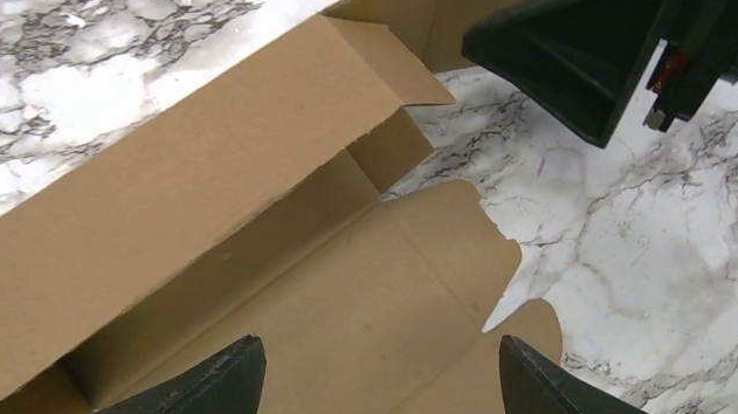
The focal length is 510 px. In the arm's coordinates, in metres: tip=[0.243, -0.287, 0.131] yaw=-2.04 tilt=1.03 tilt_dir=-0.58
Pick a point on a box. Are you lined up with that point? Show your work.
Box: pixel (219, 235)
Spot straight below the gripper: (348, 353)
Offset right in the picture ~ -0.050 m
Offset up in the picture ~ 0.035 m
Picture right, in the arm's axes = (cos(yaw), sin(yaw)) = (cos(-2.04), sin(-2.04)) = (-0.452, -0.892)
Picture up, in the arm's axes = (-sin(yaw), cos(yaw)) = (0.892, -0.452)
Move = offset right * picture right + offset up * picture up = -0.050 * (-0.452, -0.892) + 0.035 * (0.892, -0.452) = (0.054, 0.029) m
Goal = tip + move = (0.243, -0.287) + (0.054, 0.029) = (0.297, -0.258) m
Distance to move = sqrt(0.054**2 + 0.029**2) = 0.061 m
Lined up (within 0.02 m)? 0.061 >= 0.02, so no
